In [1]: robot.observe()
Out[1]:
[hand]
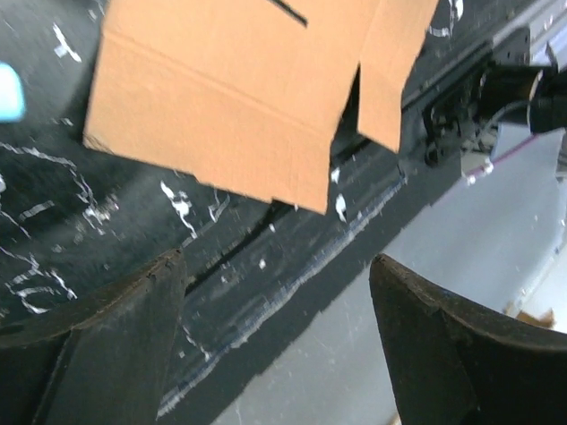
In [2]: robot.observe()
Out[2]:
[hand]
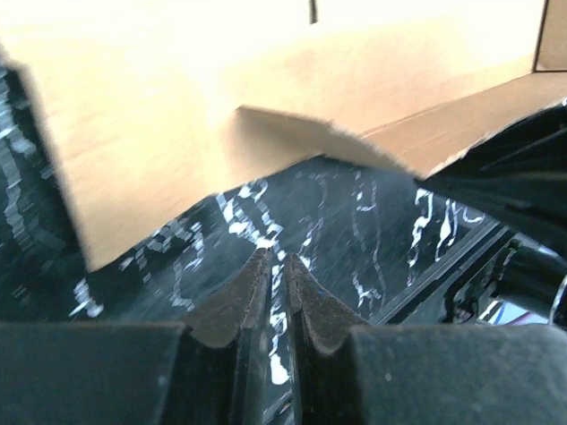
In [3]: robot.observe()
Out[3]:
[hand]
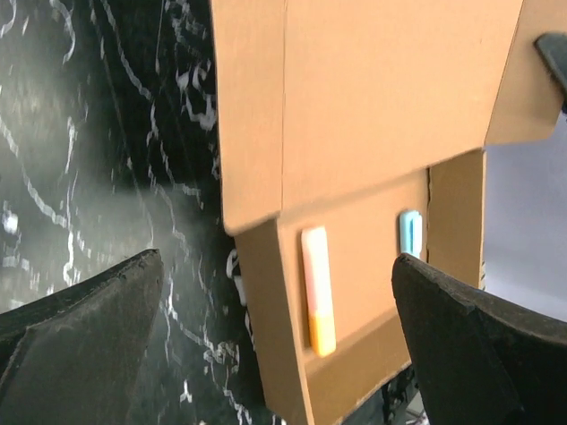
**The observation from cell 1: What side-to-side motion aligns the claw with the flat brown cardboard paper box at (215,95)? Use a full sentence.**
Relative to the jaws, the side-to-side position of the flat brown cardboard paper box at (215,95) is 0.039 metres left.

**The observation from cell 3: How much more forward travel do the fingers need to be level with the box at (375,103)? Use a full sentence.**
The fingertips would draw level with the box at (375,103) after a forward move of 0.125 metres.

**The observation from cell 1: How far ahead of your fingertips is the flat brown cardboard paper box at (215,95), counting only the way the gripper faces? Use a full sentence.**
The approach-axis offset between the TCP and the flat brown cardboard paper box at (215,95) is 0.127 metres.

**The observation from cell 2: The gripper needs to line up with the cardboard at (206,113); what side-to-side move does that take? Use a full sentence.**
The lateral shift required before the jaws line up with the cardboard at (206,113) is 0.027 metres left.

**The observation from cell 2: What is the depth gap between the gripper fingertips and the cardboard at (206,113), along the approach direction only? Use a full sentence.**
Only counting the approach direction, the cardboard at (206,113) is forward of the fingertip plane by 0.045 metres.

